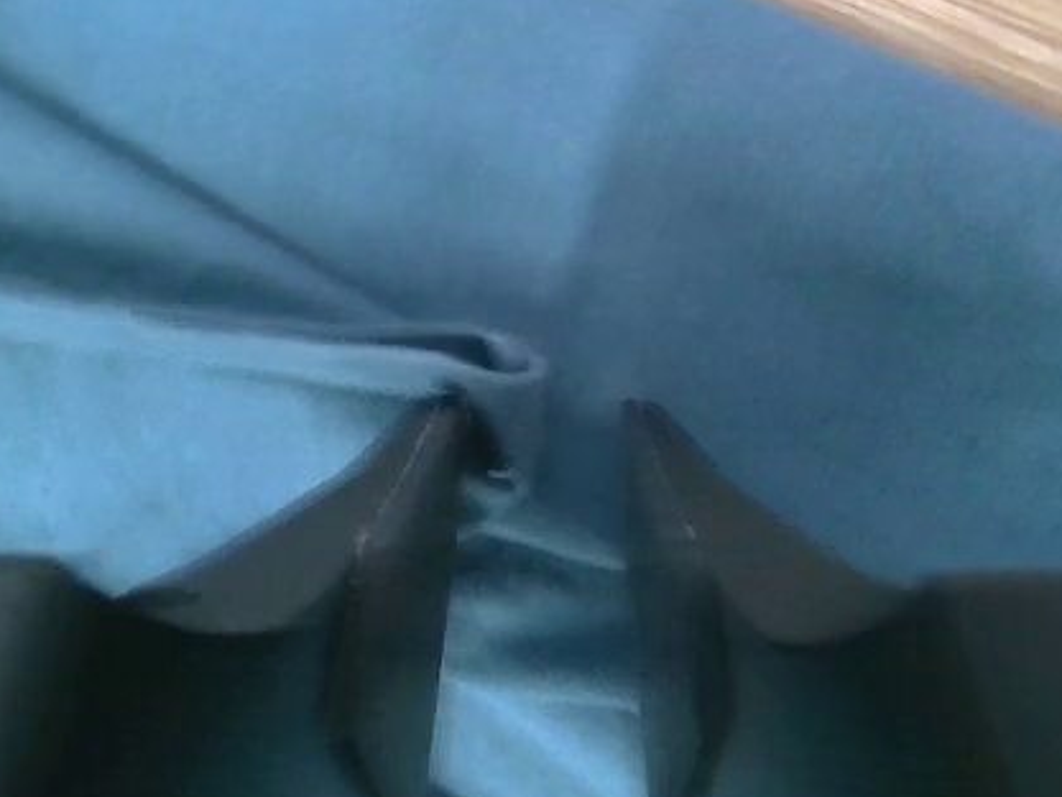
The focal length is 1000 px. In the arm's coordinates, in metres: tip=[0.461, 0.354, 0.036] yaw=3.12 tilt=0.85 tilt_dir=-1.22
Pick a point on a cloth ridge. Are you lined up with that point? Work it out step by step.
Cloth ridge: at (486, 358)
Where the gripper would land, going straight down: (534, 423)
Error right in the picture ~ -0.009 m
Error up in the picture ~ 0.009 m
Picture right, in the arm's axes = (cos(yaw), sin(yaw)) = (cos(3.12), sin(3.12)) = (-1.000, 0.022)
Picture up, in the arm's axes = (-sin(yaw), cos(yaw)) = (-0.022, -1.000)
Move = error right * picture right + error up * picture up = -0.009 * (-1.000, 0.022) + 0.009 * (-0.022, -1.000) = (0.009, -0.009) m
New position = tip + move = (0.461, 0.354) + (0.009, -0.009) = (0.470, 0.345) m
Length of the move = sqrt(0.009**2 + (-0.009)**2) = 0.013 m
Lined up (within 0.02 m)? 0.013 < 0.02, so yes
